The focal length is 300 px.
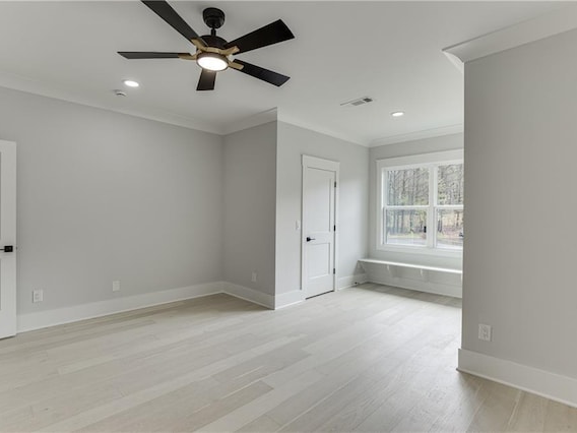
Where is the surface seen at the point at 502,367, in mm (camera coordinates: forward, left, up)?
(2439, -1652, -1170)

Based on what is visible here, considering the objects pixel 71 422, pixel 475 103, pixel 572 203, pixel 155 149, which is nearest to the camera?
pixel 71 422

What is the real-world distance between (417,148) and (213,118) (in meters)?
3.48

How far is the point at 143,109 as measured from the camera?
13.1 ft

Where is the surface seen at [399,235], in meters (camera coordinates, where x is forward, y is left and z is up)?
(5.74, -2.05, -0.35)

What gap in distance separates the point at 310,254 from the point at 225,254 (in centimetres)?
141

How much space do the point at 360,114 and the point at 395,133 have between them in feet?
4.46

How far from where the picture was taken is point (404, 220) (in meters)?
5.66

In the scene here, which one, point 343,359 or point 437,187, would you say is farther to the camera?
point 437,187

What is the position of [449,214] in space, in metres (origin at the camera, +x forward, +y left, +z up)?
(5.16, -2.65, 0.03)

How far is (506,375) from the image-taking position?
7.94 feet

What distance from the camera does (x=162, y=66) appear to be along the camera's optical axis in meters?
2.88

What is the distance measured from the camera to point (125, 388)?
221 cm

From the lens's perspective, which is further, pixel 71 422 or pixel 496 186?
pixel 496 186

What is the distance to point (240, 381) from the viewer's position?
236 centimetres

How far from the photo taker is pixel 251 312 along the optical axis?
3997 millimetres

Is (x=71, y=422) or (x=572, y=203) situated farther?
(x=572, y=203)

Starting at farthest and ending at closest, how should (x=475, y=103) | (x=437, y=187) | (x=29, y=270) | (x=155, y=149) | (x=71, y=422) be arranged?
1. (x=437, y=187)
2. (x=155, y=149)
3. (x=29, y=270)
4. (x=475, y=103)
5. (x=71, y=422)

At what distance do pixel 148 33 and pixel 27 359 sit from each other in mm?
2968

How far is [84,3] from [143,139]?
2.22 meters

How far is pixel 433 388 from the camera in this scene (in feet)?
7.65

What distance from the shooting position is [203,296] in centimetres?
469

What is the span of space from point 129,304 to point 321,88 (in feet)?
12.0
